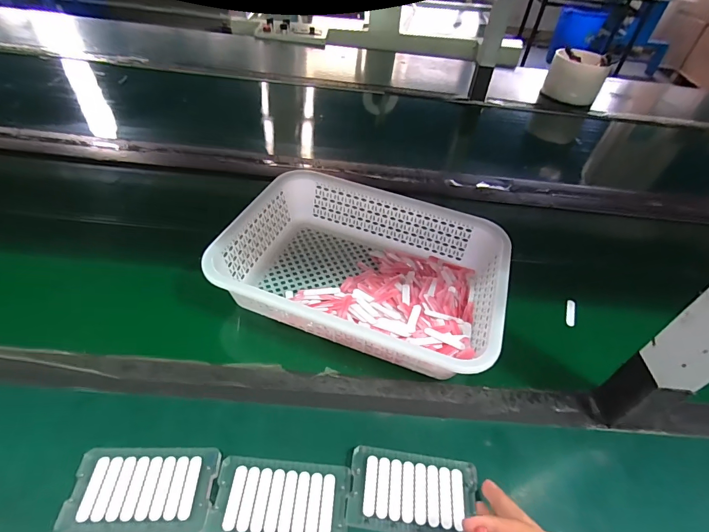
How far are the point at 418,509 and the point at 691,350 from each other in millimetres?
284

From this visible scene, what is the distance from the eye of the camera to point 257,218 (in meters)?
0.553

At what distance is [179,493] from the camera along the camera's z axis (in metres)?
0.350

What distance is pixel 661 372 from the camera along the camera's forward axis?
1.223 ft

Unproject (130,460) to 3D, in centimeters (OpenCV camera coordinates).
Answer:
(-21.1, 18.3, 36.4)

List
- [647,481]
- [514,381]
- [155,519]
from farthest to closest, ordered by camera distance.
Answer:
[514,381] → [647,481] → [155,519]

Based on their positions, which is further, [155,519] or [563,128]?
[563,128]

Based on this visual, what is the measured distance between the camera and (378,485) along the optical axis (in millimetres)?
368

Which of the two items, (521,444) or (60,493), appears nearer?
(60,493)

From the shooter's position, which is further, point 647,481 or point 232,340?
point 232,340

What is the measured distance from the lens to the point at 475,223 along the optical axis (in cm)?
56.7

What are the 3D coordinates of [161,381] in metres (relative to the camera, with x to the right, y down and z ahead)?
(-0.212, 0.128, 0.427)

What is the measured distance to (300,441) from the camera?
41.3 cm

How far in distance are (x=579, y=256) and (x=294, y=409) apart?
0.498 metres

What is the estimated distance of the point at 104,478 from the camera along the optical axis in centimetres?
35.2

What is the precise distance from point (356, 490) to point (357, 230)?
0.384 meters

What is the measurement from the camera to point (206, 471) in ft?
1.192

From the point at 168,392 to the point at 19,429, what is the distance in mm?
135

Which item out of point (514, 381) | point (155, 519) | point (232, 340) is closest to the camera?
point (155, 519)

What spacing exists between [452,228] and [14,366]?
567 mm

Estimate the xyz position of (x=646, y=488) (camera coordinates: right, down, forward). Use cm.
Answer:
(29.8, 22.7, 39.5)

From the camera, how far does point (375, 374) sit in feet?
1.554

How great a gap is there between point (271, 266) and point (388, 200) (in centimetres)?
20.5
